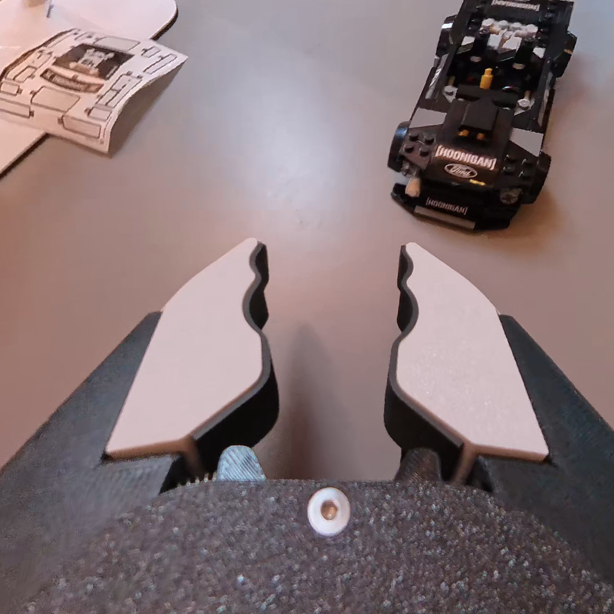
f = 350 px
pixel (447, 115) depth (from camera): 16.7 cm
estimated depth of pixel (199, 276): 10.7 cm
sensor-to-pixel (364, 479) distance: 15.2 cm
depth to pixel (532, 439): 6.3 cm
